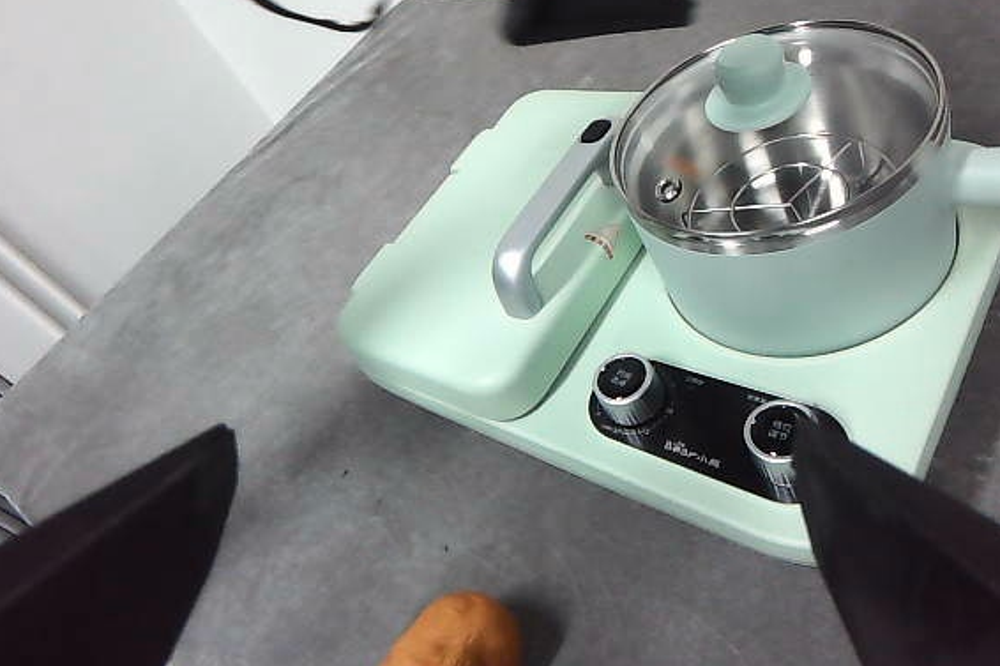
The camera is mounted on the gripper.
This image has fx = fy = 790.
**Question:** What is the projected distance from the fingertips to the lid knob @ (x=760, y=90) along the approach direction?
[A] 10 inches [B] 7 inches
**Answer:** A

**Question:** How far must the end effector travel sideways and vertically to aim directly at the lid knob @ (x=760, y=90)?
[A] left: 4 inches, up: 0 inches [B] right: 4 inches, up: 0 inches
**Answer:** B

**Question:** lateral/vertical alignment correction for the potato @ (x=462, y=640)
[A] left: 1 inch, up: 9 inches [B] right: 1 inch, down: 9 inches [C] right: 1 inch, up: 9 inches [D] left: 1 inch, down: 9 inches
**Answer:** D

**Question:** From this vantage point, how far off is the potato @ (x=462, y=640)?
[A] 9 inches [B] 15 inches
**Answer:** B

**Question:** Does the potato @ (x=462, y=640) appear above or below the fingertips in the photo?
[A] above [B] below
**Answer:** B

